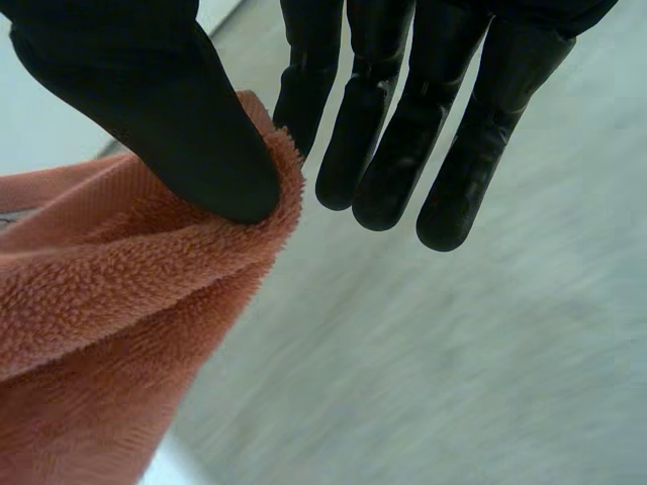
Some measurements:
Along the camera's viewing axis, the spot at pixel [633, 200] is 58.4 cm out.
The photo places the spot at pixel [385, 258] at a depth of 64.7 cm.
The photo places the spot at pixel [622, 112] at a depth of 62.1 cm.
